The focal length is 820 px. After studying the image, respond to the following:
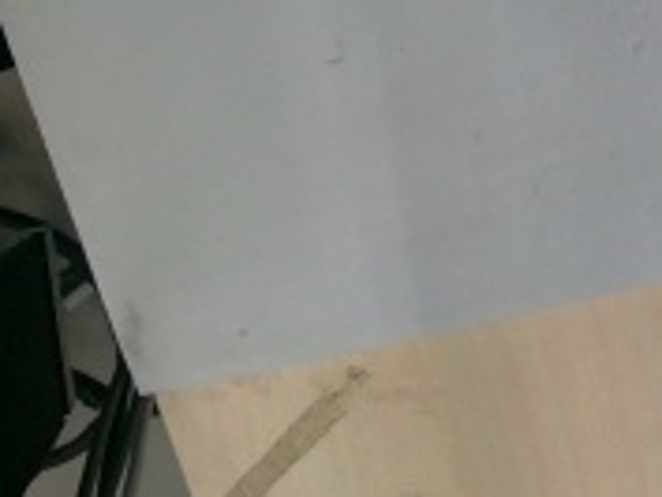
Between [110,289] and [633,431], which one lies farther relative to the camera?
[633,431]

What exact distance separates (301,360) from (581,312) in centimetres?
11.0

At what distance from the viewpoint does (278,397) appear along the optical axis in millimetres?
326

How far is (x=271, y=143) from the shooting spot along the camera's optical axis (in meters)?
0.27

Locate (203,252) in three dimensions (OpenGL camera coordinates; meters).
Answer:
(-0.043, -0.001, -0.281)

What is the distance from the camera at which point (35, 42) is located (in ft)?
0.84

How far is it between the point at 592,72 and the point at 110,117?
0.16 meters

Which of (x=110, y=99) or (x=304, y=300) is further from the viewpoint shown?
(x=304, y=300)

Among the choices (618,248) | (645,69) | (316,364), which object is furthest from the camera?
(316,364)

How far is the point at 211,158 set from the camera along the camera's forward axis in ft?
0.88

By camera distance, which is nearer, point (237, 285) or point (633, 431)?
point (237, 285)

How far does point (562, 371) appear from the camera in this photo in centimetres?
32.2

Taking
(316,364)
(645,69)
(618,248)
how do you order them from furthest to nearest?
1. (316,364)
2. (618,248)
3. (645,69)

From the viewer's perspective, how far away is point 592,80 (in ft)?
0.85

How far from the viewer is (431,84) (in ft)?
0.85

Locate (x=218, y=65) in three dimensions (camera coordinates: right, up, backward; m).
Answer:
(-0.036, 0.059, -0.259)

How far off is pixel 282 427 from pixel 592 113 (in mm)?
171

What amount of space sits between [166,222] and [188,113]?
0.04 meters

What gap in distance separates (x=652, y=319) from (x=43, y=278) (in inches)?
10.59

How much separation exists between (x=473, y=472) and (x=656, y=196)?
5.44 inches

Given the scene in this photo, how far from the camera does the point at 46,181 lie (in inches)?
37.87

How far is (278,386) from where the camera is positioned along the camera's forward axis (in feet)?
1.06

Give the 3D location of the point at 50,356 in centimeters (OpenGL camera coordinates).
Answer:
(-3.4, -1.3, -10.1)
